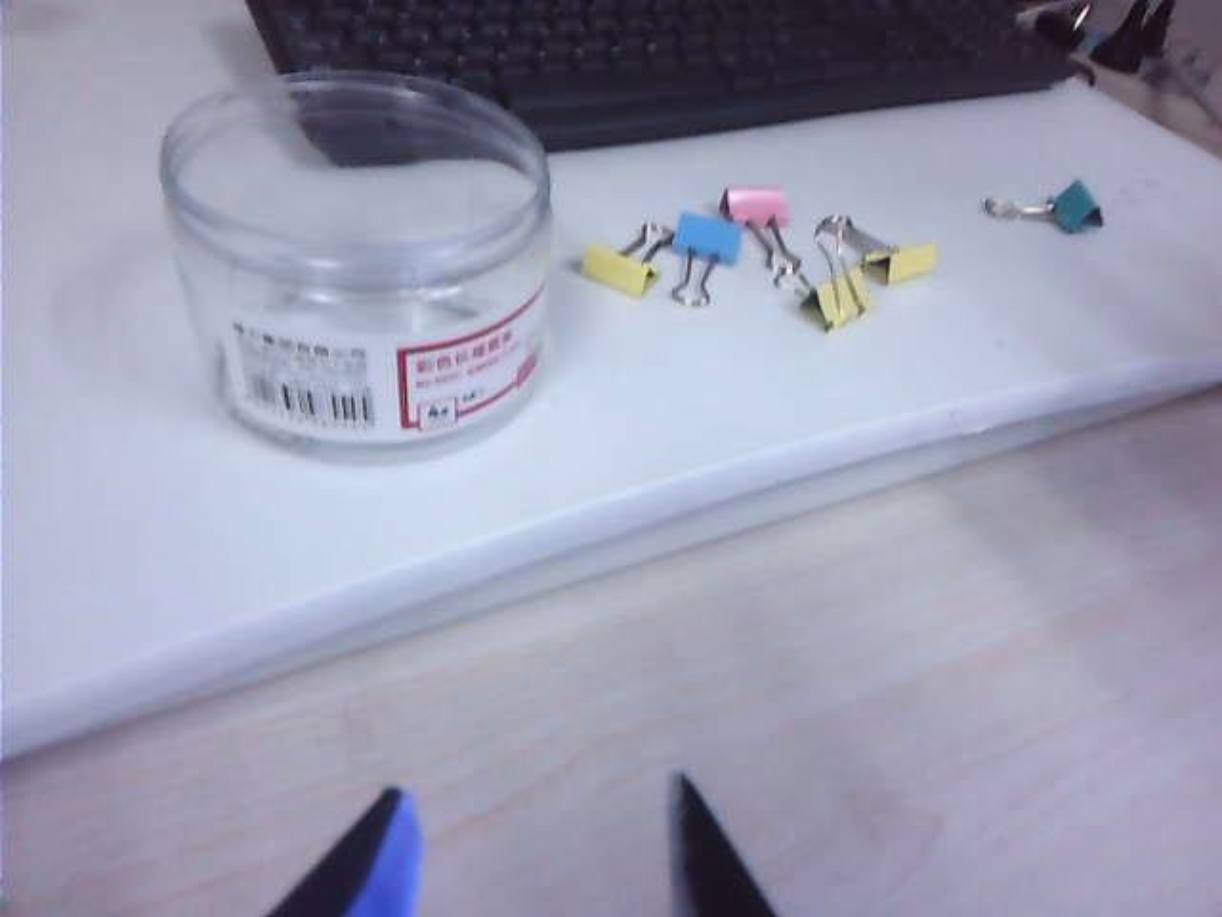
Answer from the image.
Question: Reading the scene right to left like a line of text, which comes first, the stray teal binder clip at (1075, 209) or the jar?
Answer: the stray teal binder clip

Question: Would the stray teal binder clip need a longer hook than the jar to pull it in to the camera?
Answer: yes

Question: If a person has spotted the jar, is looking rightward in the picture the right advice for finding the stray teal binder clip?
Answer: yes

Question: A shout from the camera bounces off each object. Which of the stray teal binder clip or the jar sends its echo back slower?
Answer: the stray teal binder clip

